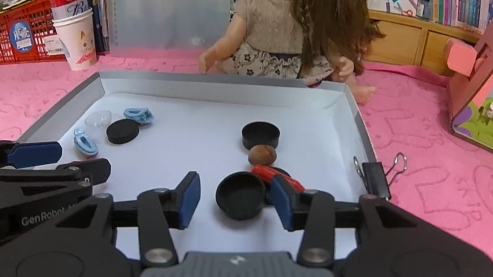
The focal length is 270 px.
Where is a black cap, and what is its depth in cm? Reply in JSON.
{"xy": [241, 195], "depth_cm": 17.9}
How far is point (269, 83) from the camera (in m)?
0.280
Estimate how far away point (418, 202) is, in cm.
17.6
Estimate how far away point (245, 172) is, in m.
0.184
